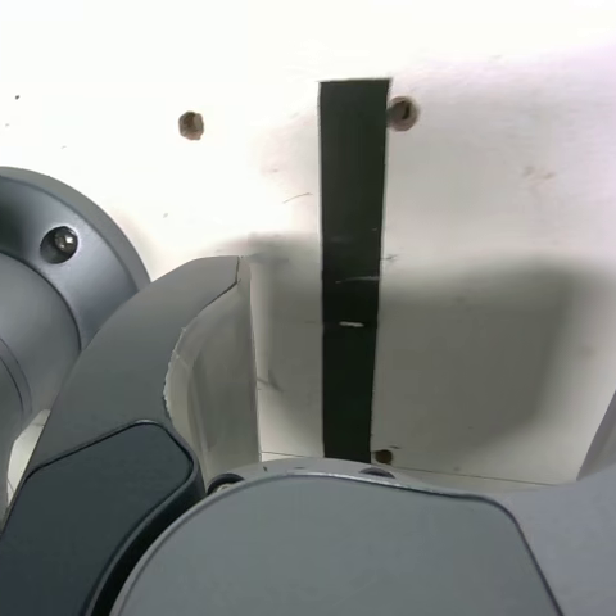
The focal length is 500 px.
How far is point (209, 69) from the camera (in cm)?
15.0
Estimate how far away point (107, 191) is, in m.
0.18
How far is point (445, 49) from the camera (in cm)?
13.4
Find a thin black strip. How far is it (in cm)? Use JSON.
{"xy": [356, 231], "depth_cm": 16.4}
